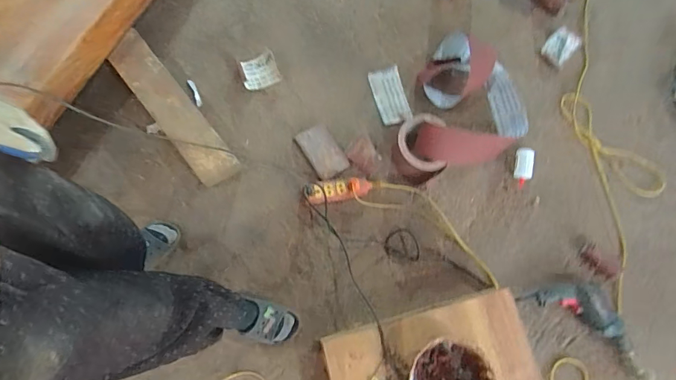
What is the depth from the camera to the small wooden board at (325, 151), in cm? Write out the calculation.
Opposite edges: (306, 129), (337, 175)
Real span across the line of sight ~ 17.6 cm
Span in pixels = sqrt((337 - 306)**2 + (175 - 129)**2) = 55 px
Focal length ~ 410 px
Depth = focal length * real span / span in pixels = 410 * 17.6 / 55 = 131.2 cm
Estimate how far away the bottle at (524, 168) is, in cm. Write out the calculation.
Opposite edges: (526, 147), (521, 188)
Real span across the line of sight ~ 13.3 cm
Span in pixels = sqrt((526 - 521)**2 + (188 - 147)**2) = 41 px
Depth = focal length * real span / span in pixels = 410 * 13.3 / 41 = 133.0 cm
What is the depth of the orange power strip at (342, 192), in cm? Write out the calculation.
Opposite edges: (302, 194), (373, 186)
Real span across the line of sight ~ 21.7 cm
Span in pixels = sqrt((373 - 302)**2 + (194 - 186)**2) = 71 px
Depth = focal length * real span / span in pixels = 410 * 21.7 / 71 = 125.3 cm
